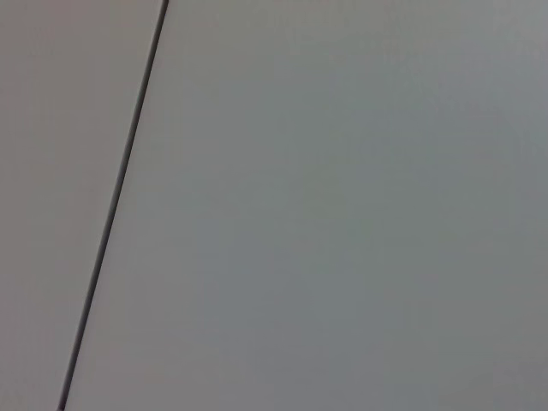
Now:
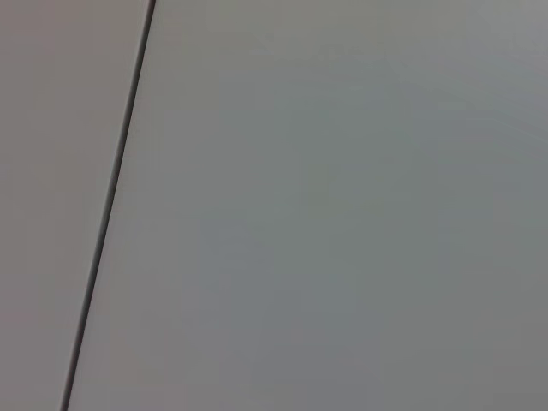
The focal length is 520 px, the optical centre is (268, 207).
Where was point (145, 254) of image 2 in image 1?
[152, 234]
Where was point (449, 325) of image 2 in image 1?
[435, 309]
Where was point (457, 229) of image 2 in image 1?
[446, 220]
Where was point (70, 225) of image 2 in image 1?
[82, 204]
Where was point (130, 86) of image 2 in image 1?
[143, 76]
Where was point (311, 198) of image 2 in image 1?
[310, 186]
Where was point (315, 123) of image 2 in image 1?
[317, 117]
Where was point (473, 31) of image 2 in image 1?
[469, 35]
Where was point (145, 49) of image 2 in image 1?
[159, 41]
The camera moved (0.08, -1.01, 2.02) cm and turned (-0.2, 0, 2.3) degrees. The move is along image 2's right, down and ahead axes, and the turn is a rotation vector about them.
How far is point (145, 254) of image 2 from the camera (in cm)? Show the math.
In image 1: (152, 234)
Lens distortion: small
Corrected for the turn = (152, 234) rotated by (0.2, 0, -2.3) degrees = (153, 237)
Parallax in y = 237 - 254 = -17 px
Pixels from centre = 237 - 207 = 30 px
Depth = (focal length · move down - pixels from centre · move ahead) / parallax = (520 · (-1.01) - 30 · 2.02) / (-17) = (-525.2 - 60.6) / (-17) = -585.8 / (-17) = 34.5 cm
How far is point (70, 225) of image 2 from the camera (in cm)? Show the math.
In image 1: (82, 204)
Lens distortion: small
Corrected for the turn = (82, 204) rotated by (0.2, 0, -2.3) degrees = (82, 210)
Parallax in y = 210 - 225 = -15 px
Pixels from centre = 210 - 207 = 3 px
Depth = (focal length · move down - pixels from centre · move ahead) / parallax = (520 · (-1.01) - 3 · 2.02) / (-15) = (-525.2 - 6.06) / (-15) = -531.26 / (-15) = 35.4 cm
